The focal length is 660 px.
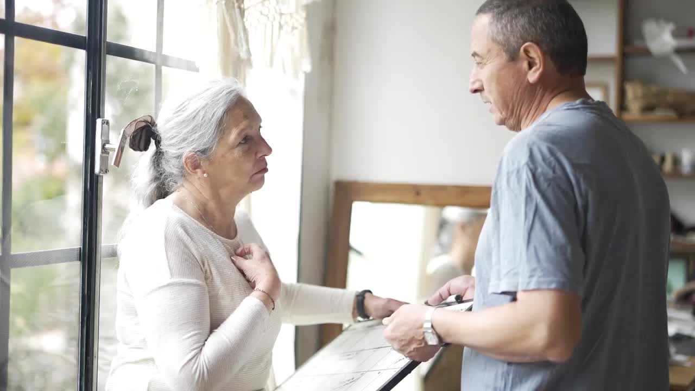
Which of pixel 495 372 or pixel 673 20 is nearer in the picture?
pixel 495 372

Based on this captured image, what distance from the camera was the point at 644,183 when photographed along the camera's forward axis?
1244mm

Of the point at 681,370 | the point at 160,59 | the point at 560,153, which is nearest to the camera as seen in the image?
the point at 560,153

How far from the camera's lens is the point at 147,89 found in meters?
2.15

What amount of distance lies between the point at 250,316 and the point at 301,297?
58 cm

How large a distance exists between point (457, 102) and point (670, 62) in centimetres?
155

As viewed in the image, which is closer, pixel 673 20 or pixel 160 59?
pixel 160 59

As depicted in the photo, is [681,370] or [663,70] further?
[663,70]

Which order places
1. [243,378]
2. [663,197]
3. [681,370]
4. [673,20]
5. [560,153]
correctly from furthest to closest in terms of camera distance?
[673,20], [681,370], [243,378], [663,197], [560,153]

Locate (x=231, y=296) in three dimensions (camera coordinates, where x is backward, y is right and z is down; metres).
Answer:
(-1.64, -0.29, 0.25)

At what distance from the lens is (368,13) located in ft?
11.6

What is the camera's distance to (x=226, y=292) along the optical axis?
1.63 meters

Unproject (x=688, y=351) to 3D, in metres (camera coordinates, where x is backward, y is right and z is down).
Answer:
(-2.93, 1.52, 0.70)

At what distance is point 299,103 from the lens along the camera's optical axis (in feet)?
10.4

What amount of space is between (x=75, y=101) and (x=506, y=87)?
1.12 metres

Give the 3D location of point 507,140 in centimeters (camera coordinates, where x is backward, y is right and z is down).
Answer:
(-332, 81, -28)

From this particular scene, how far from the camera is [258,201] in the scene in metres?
2.81

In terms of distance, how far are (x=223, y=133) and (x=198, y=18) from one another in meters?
0.68

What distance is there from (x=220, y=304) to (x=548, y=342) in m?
0.85

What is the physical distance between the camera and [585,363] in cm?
120

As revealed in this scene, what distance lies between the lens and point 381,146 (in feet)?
11.5

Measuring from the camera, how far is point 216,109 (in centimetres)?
174

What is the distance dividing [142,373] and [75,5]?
3.13 feet
